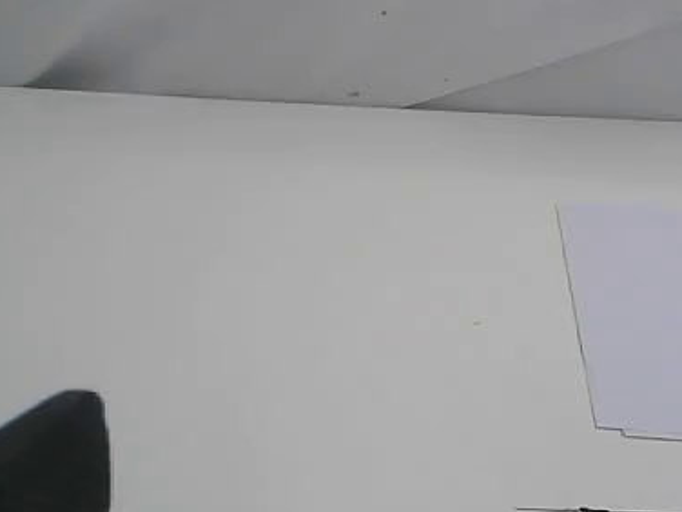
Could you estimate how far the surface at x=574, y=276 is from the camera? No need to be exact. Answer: Estimated at 50 cm.
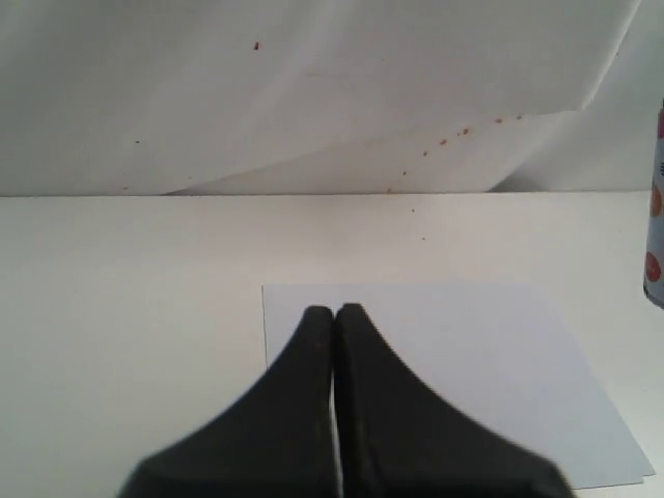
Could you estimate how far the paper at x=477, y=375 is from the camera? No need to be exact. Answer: Estimated at 48 cm.
